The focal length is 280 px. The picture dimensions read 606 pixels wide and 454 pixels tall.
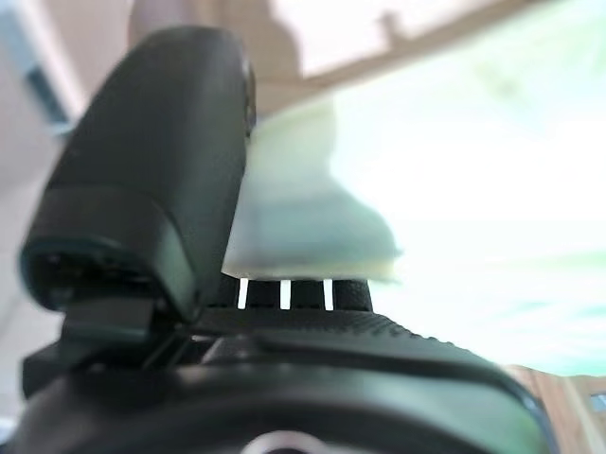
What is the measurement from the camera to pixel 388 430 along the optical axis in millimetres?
42

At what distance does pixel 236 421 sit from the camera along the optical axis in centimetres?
4.2

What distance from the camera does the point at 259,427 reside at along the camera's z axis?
4.2 centimetres

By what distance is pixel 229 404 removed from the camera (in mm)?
43

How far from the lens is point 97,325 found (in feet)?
0.162

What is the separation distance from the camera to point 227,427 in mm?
42

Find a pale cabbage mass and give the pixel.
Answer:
(312, 218)
